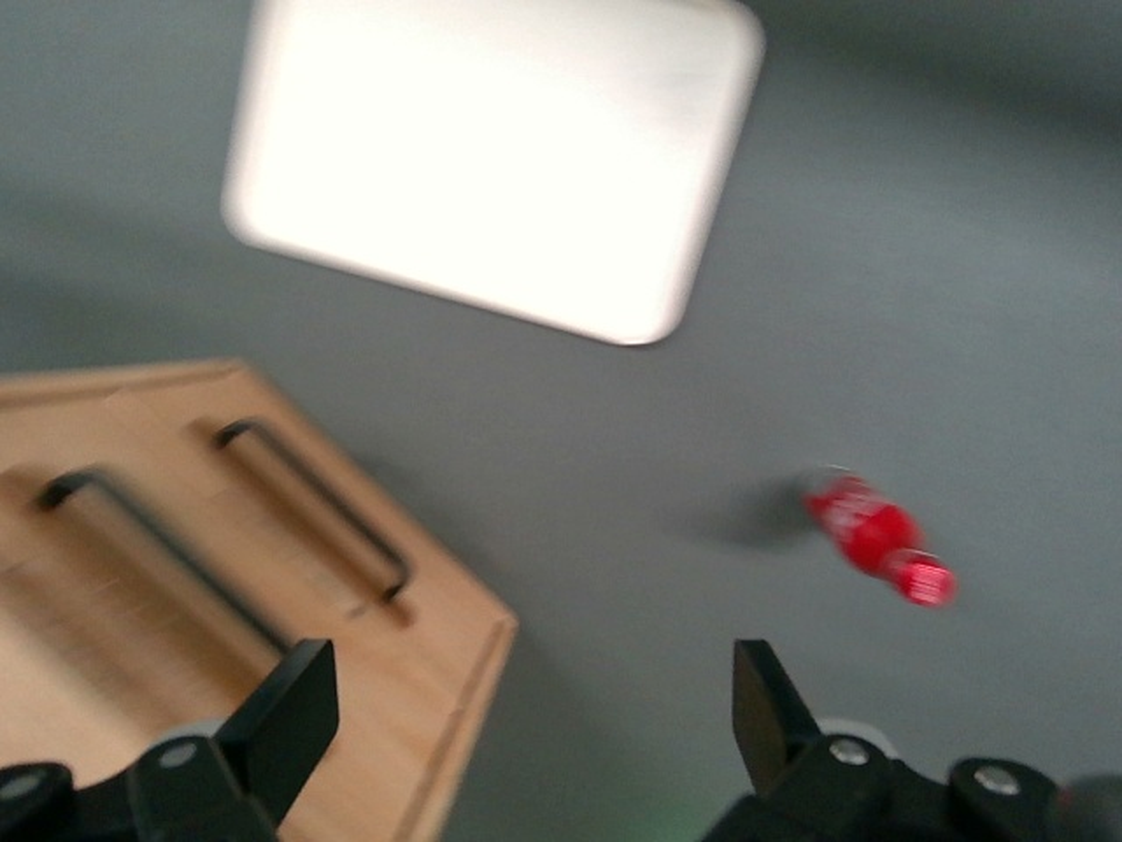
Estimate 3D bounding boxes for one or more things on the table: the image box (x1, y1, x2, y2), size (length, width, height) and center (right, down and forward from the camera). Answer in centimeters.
- red bottle: [803, 468, 955, 607]; [4.6, 3.8, 17.6]; [21.9, 7.6, 48.3] cm

